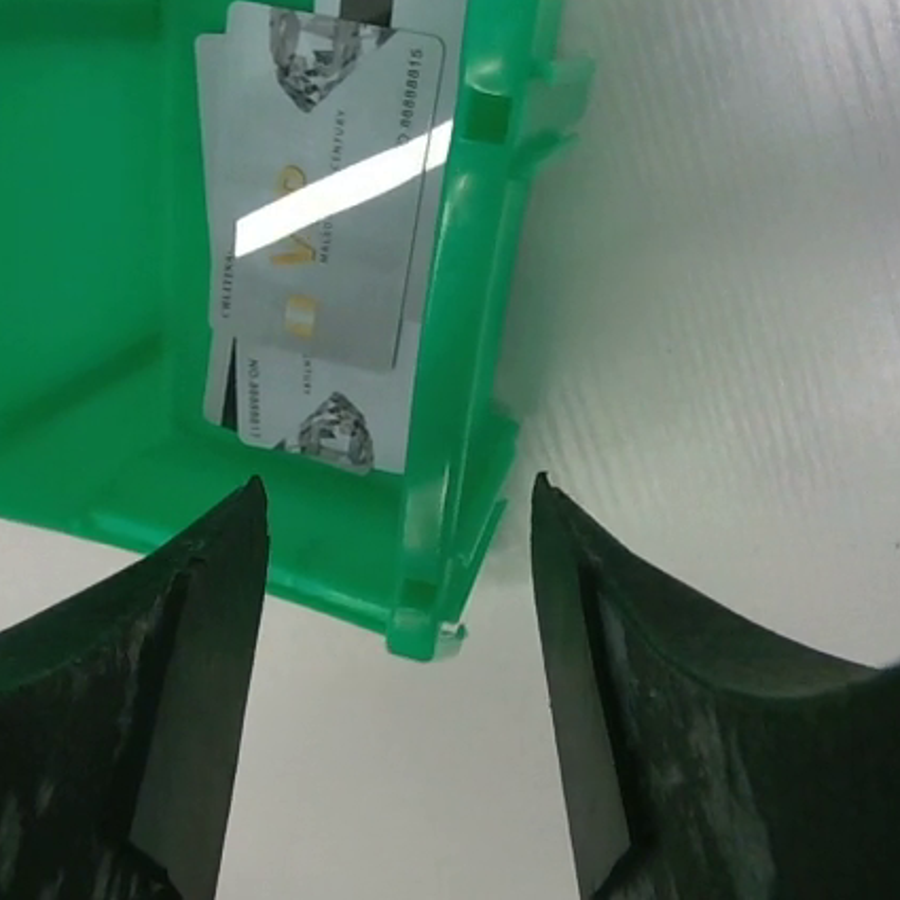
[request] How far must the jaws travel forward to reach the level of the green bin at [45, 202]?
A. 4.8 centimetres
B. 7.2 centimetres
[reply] B
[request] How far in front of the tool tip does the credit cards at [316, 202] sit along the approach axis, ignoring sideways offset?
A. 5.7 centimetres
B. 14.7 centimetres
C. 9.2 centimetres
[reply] C
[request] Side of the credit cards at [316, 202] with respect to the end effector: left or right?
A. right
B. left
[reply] B
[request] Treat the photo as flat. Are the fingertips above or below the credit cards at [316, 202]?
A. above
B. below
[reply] B
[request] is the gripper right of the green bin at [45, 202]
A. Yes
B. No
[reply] A
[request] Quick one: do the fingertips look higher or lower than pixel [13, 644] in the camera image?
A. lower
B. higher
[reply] B
